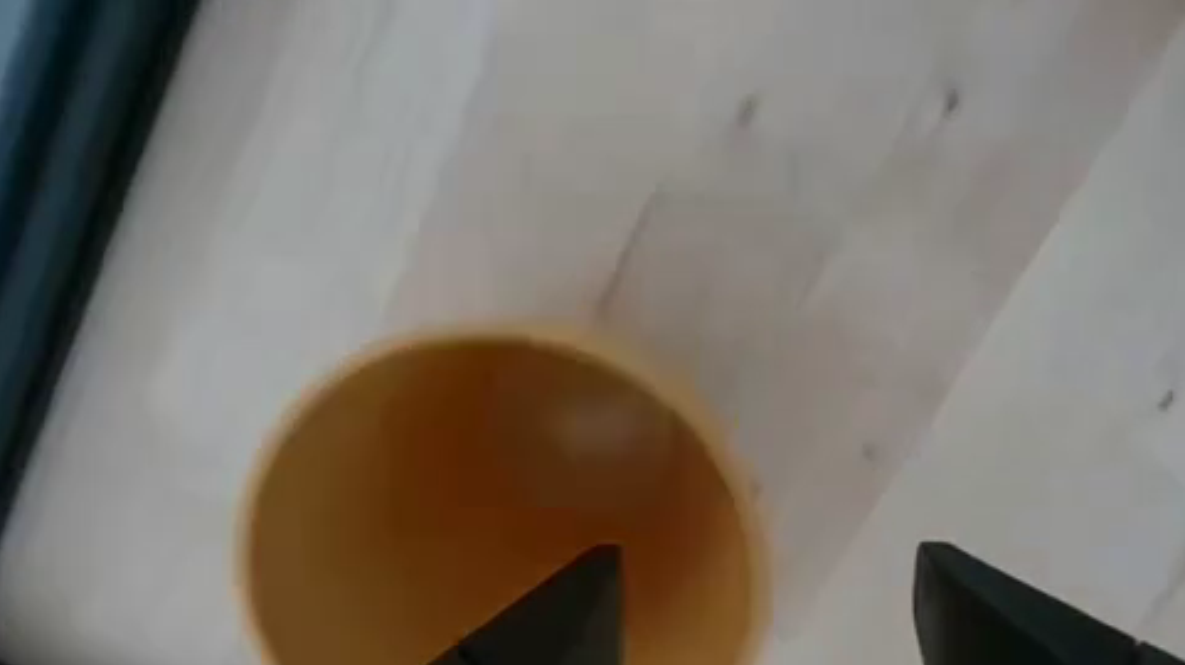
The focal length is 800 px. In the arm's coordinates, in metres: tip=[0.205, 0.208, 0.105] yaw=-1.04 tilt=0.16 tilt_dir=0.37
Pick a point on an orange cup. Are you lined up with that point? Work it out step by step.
Orange cup: at (493, 449)
Spot straight below the gripper: (767, 560)
Error right in the image ≈ -0.062 m
Error up in the image ≈ -0.002 m
Image right, in the arm's axes = (cos(yaw), sin(yaw)) = (cos(-1.04), sin(-1.04)) = (0.506, -0.862)
Image up, in the arm's axes = (-sin(yaw), cos(yaw)) = (0.862, 0.506)
Move = error right * image right + error up * image up = -0.062 * (0.506, -0.862) + (-0.002) * (0.862, 0.506) = (-0.033, 0.052) m
Target = tip + move = (0.205, 0.208) + (-0.033, 0.052) = (0.172, 0.260) m
Length of the move = sqrt((-0.033)^2 + 0.052^2) = 0.062 m
Lined up (within 0.02 m)? 0.062 >= 0.02, so no
